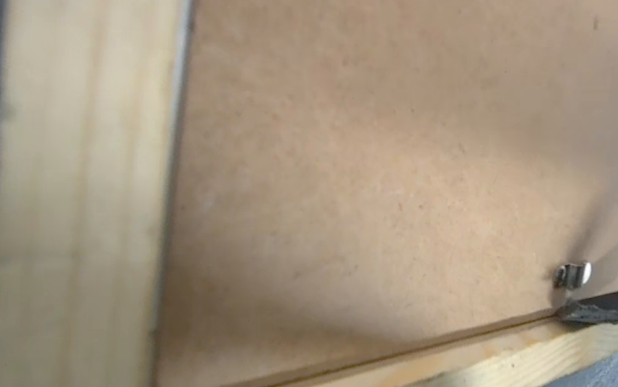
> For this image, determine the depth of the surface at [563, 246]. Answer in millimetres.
124 millimetres
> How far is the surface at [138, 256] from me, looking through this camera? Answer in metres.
0.061 metres
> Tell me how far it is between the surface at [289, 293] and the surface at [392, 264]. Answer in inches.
0.9 inches
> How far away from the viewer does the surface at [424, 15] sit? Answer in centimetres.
8.5 centimetres
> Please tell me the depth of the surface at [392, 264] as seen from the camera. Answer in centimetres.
9.1 centimetres
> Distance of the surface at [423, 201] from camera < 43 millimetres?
nope
